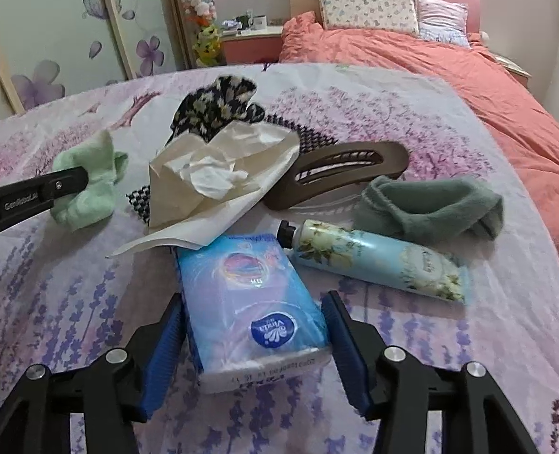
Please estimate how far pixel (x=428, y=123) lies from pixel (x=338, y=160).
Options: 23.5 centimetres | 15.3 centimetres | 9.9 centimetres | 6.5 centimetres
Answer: 15.3 centimetres
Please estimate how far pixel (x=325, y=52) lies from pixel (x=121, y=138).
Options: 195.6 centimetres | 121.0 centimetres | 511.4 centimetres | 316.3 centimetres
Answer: 121.0 centimetres
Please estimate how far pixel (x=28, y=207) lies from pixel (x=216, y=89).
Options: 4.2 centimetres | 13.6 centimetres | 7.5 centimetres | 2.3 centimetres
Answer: 13.6 centimetres
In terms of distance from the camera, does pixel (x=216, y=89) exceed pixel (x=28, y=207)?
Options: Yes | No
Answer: Yes
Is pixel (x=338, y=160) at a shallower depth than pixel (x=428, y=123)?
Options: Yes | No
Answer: Yes
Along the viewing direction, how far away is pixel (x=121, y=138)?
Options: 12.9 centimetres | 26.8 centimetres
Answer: 26.8 centimetres
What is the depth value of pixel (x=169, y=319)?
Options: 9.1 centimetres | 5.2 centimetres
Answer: 9.1 centimetres
